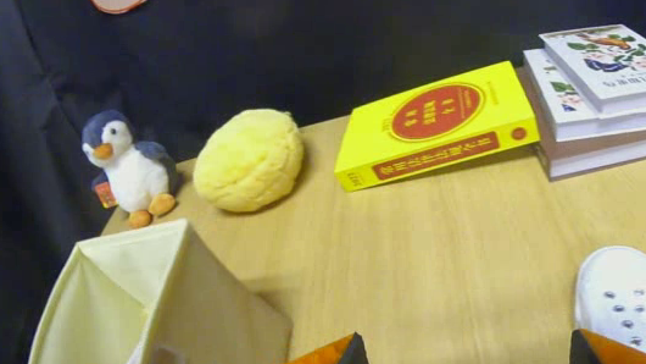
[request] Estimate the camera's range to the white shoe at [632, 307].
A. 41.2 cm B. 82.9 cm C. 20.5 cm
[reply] C
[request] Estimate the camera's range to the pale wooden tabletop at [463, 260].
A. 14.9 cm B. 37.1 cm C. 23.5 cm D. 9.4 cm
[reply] B
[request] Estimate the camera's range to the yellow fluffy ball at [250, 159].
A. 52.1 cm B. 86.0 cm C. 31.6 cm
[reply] A
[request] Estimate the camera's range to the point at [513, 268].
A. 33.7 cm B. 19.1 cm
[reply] A
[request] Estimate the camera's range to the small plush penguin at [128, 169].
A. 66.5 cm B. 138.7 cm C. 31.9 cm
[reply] A
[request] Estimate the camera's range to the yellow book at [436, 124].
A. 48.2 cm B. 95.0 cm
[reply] A
